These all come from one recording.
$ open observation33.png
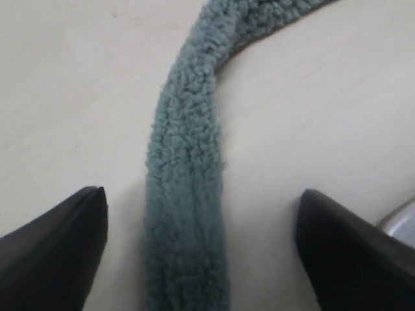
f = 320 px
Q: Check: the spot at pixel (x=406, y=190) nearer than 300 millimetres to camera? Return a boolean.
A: true
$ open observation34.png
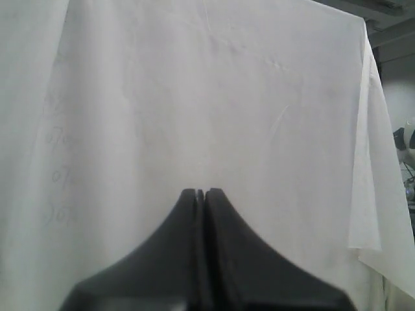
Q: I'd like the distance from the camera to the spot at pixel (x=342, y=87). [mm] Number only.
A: 965
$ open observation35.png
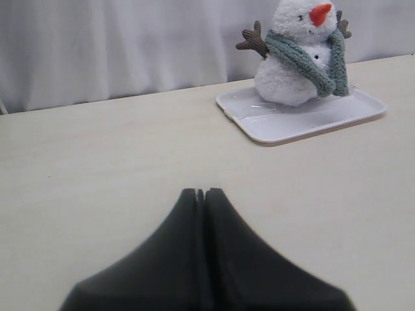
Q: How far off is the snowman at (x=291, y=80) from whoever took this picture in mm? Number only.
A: 526
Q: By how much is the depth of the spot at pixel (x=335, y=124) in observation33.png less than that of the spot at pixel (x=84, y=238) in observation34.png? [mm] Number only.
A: 486
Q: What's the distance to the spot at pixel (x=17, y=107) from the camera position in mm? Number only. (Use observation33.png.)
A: 166
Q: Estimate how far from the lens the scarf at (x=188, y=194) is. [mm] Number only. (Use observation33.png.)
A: 125
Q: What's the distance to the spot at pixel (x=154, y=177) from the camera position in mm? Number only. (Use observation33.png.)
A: 130
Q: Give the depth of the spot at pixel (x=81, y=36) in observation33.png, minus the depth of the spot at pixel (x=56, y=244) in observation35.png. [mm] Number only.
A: -186
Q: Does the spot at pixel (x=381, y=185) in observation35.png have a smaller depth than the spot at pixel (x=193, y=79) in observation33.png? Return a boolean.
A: false
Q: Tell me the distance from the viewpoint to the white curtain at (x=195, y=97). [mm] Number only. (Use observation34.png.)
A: 734
